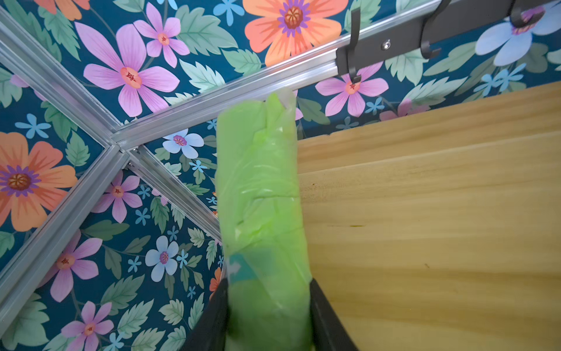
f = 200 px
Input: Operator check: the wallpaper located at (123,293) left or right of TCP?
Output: Left
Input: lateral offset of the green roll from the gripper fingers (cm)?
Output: 0.5 centimeters left
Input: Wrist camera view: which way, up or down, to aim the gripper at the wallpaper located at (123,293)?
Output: Down
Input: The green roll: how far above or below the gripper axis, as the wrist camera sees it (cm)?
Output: 3.8 centimeters up
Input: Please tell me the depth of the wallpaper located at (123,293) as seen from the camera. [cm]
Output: 35.6 centimeters
